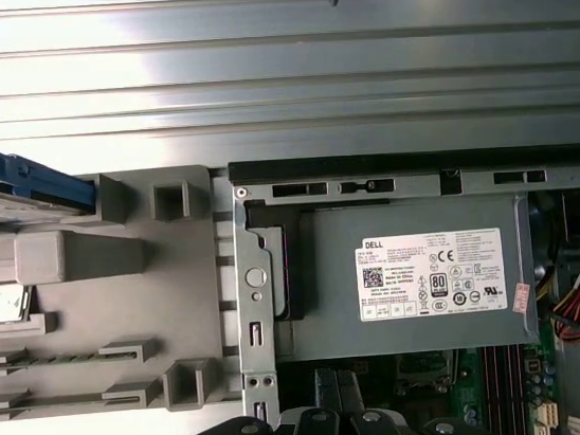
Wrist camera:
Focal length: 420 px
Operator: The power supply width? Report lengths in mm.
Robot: 78
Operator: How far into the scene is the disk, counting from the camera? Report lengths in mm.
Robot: 254
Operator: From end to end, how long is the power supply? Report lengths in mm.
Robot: 120
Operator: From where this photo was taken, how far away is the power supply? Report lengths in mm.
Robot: 217
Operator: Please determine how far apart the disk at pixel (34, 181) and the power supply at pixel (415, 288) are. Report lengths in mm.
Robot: 235
